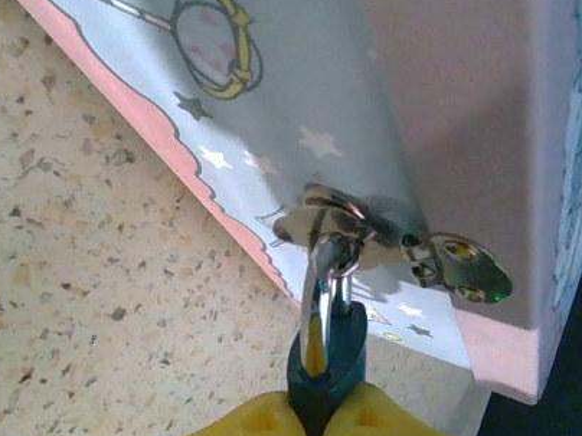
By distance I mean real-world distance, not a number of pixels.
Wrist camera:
[INFO] Euclidean the spot at (111, 210)–the spot at (319, 413): 6.3 cm
[INFO] depth to the spot at (319, 413): 8.1 cm
[INFO] the spot at (167, 85) camera depth: 8.1 cm
[INFO] the spot at (111, 210) camera range: 11.9 cm
[INFO] foreground pick, the spot at (206, 179) vs the spot at (542, 159): the spot at (542, 159)
